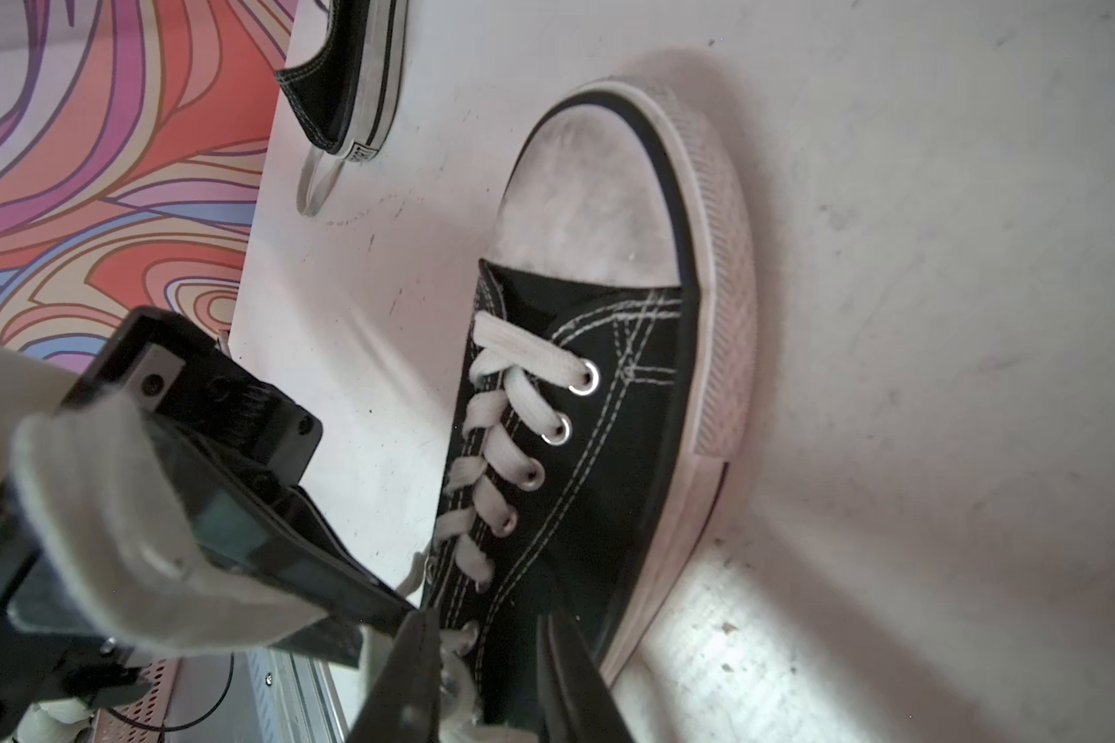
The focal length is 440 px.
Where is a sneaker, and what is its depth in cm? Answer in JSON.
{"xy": [340, 90], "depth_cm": 26.4}
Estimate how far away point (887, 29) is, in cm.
9.8
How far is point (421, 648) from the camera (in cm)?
8.1
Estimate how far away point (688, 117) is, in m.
0.11
